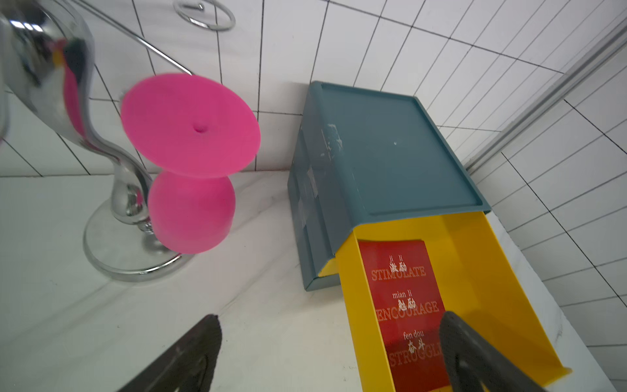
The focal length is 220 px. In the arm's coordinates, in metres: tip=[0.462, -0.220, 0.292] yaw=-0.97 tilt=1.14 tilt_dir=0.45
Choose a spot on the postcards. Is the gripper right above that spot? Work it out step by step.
Postcards: at (404, 297)
Going straight down, the gripper lands at: (262, 356)
Error right in the image ≈ 0.131 m
Error up in the image ≈ 0.044 m
Image right, in the arm's axes = (cos(yaw), sin(yaw)) = (cos(-0.97), sin(-0.97)) = (0.565, -0.825)
Image up, in the arm's axes = (-sin(yaw), cos(yaw)) = (0.825, 0.565)
Move = error right × image right + error up × image up = 0.131 × (0.565, -0.825) + 0.044 × (0.825, 0.565) = (0.110, -0.083) m
New position = tip + move = (0.462, -0.220) + (0.110, -0.083) = (0.572, -0.303) m
Length of the move = √(0.110² + (-0.083)²) = 0.138 m
Lined up (within 0.02 m)? 0.138 ≥ 0.02, so no
